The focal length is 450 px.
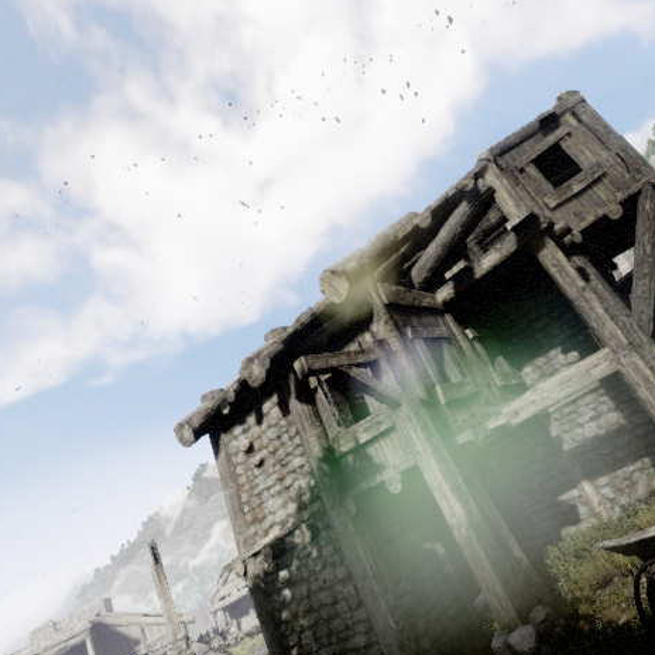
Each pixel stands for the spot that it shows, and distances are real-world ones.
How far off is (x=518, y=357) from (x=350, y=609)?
643 centimetres

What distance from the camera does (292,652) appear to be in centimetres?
816

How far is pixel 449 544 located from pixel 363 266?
9220 millimetres

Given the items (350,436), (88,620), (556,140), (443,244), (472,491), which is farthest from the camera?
(88,620)

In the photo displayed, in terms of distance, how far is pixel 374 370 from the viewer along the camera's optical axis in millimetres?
5906

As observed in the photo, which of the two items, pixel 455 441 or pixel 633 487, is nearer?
pixel 455 441

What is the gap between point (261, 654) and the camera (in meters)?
22.1

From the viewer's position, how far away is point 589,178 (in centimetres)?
948

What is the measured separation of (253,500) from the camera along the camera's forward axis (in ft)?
30.2

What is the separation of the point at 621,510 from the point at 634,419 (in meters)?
1.92

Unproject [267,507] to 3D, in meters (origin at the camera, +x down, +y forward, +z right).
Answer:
(3.47, 8.90, -1.11)

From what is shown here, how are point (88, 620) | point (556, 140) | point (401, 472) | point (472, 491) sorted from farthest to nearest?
point (88, 620), point (556, 140), point (401, 472), point (472, 491)

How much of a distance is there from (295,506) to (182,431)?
113 inches

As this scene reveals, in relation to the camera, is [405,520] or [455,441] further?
[405,520]

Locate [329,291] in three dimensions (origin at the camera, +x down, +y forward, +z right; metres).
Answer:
(-0.58, 7.36, 0.06)

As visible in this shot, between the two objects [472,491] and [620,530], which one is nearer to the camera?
[472,491]

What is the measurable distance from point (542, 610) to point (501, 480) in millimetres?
6176

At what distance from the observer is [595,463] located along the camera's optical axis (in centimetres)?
918

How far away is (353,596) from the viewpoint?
7345mm

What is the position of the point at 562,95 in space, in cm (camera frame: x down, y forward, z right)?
(-548, 1009, 556)

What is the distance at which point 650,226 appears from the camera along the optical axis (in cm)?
869

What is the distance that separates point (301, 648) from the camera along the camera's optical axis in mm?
8041

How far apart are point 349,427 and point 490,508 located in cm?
281
